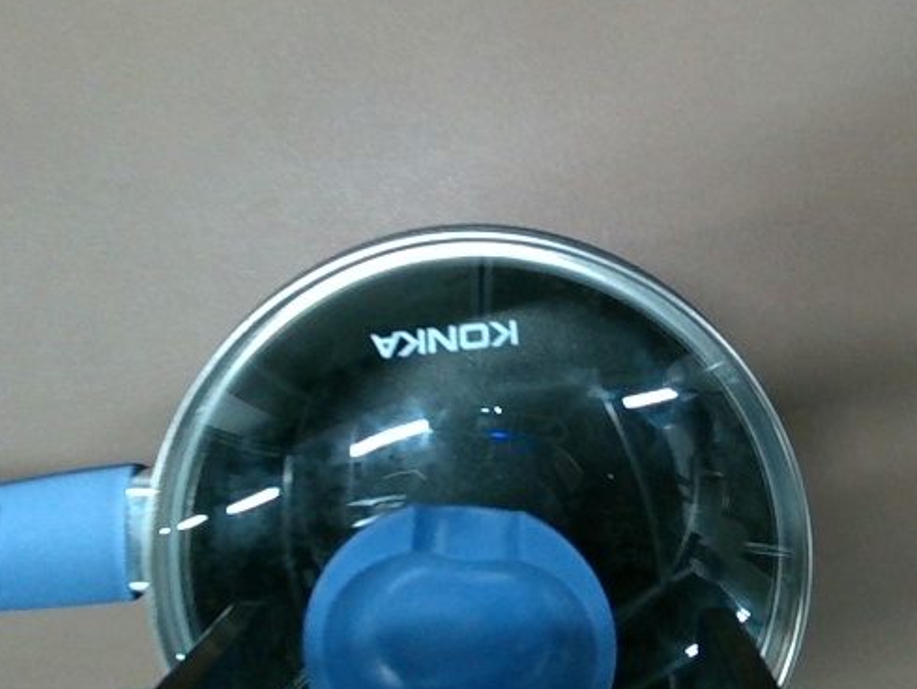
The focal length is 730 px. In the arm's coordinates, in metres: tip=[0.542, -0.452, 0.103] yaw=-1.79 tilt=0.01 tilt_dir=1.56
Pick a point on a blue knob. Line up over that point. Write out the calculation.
Blue knob: at (463, 631)
Spot straight below the gripper: (486, 621)
Gap right in the picture: about -0.003 m
Gap up in the picture: about 0.012 m
Picture right, in the arm's axes = (cos(yaw), sin(yaw)) = (cos(-1.79), sin(-1.79)) = (-0.217, -0.976)
Picture up, in the arm's axes = (-sin(yaw), cos(yaw)) = (0.976, -0.217)
Move = gap right * picture right + gap up * picture up = -0.003 * (-0.217, -0.976) + 0.012 * (0.976, -0.217) = (0.012, 0.000) m
Target = tip + move = (0.542, -0.452) + (0.012, 0.000) = (0.554, -0.452) m
Distance to move = sqrt(0.012^2 + 0.000^2) = 0.012 m
Lined up to begin with (within 0.02 m)? 0.012 < 0.02, so yes
